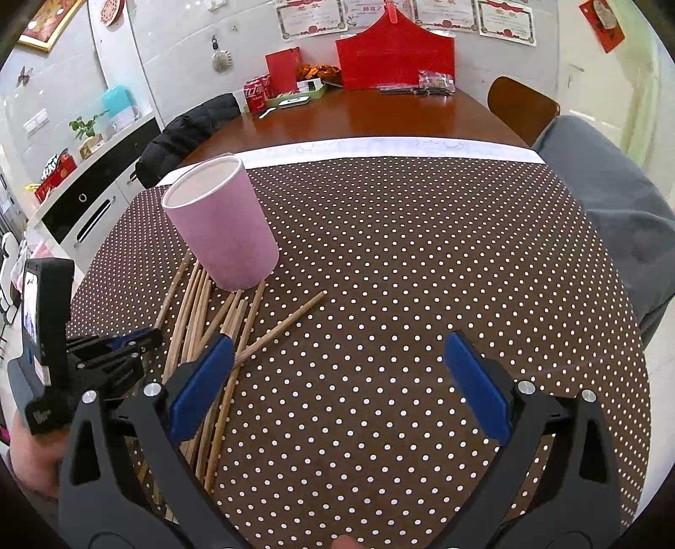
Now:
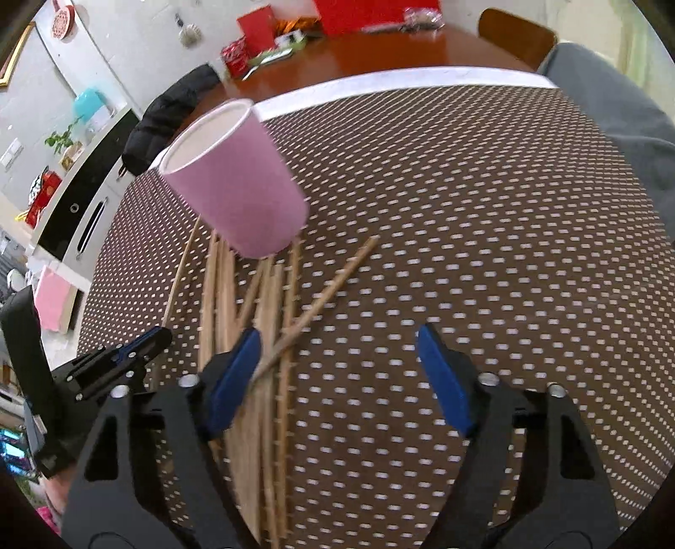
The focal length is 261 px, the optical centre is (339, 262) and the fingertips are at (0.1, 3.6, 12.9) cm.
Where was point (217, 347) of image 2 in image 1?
[181, 357]
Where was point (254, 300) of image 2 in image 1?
[219, 324]
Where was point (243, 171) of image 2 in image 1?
[226, 219]
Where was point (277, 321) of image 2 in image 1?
[233, 346]
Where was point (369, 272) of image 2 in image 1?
[313, 320]
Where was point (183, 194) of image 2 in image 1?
[177, 226]
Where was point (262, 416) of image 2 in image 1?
[205, 420]
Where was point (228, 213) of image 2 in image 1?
[210, 249]
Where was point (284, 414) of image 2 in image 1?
[222, 422]
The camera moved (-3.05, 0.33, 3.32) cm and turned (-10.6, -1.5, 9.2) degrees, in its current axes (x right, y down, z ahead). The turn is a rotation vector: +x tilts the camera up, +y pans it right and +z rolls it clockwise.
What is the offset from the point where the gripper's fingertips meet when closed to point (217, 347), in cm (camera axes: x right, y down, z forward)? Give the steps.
Match in image 1: (181, 357)
Lens distortion: too large to triangulate
Estimated depth ≈ 18.3 cm
Right of the camera ≈ -9.7 cm
Down from the camera ≈ 6.8 cm
From the fingertips = (right, down, depth) - fingertips = (-9.7, 6.8, 18.3) - (0.1, 3.6, 12.9) = (-9.8, 3.2, 5.4) cm
Between the fingers? no
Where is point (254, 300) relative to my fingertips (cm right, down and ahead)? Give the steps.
Match in image 1: (219, 324)
Lens distortion: too large to triangulate
Estimated depth ≈ 19.5 cm
Right of the camera ≈ -6.6 cm
Down from the camera ≈ 3.0 cm
From the fingertips = (right, down, depth) - fingertips = (-6.6, 3.0, 19.5) - (0.1, 3.6, 12.9) = (-6.7, -0.6, 6.6) cm
Between the fingers? no
